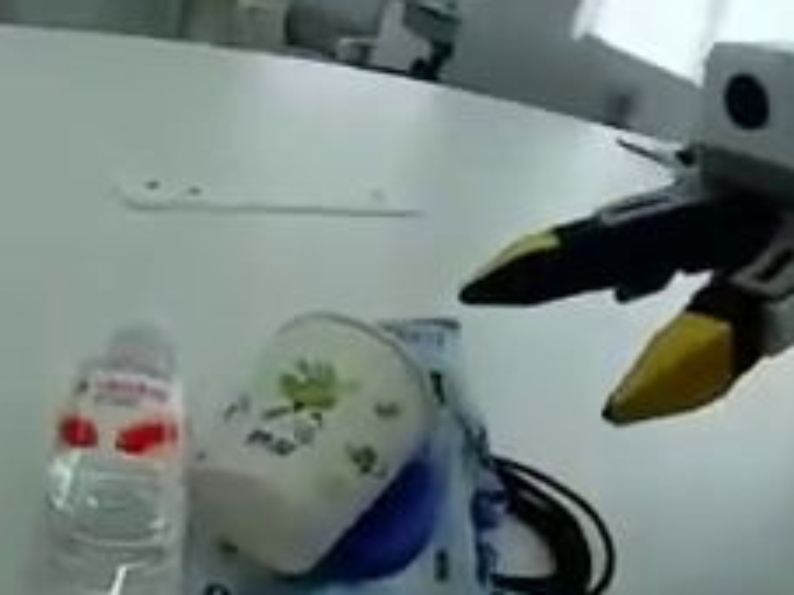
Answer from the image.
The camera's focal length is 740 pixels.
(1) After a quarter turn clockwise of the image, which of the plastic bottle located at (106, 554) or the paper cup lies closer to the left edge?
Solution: The plastic bottle.
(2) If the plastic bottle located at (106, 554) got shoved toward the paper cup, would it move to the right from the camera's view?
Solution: Yes.
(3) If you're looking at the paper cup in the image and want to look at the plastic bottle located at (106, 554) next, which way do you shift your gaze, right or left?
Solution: Left.
